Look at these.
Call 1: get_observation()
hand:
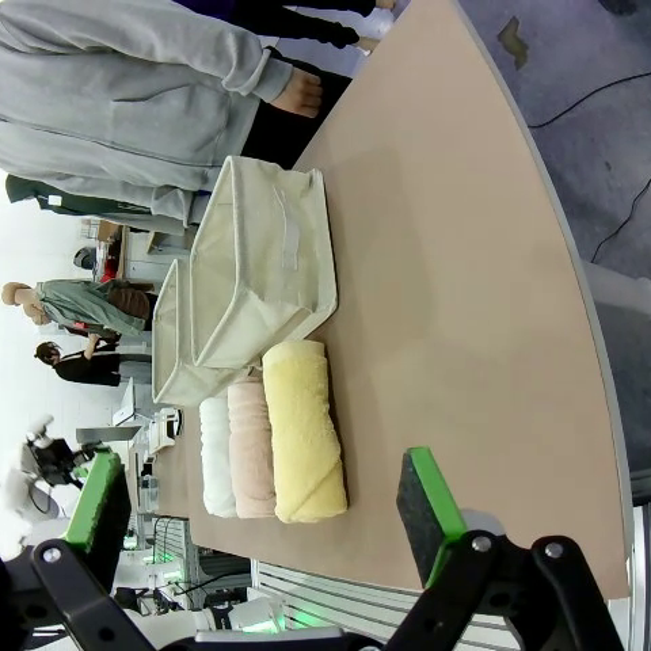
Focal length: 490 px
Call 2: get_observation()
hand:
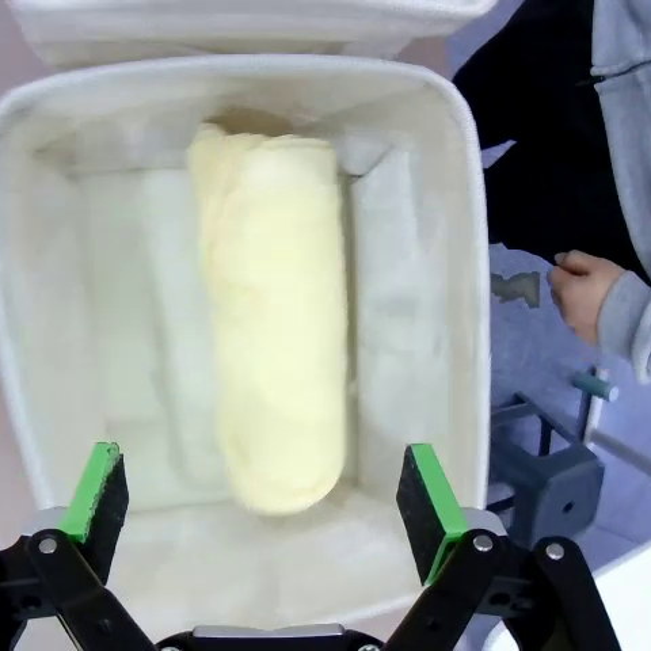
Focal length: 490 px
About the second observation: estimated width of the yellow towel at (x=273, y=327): 71 millimetres
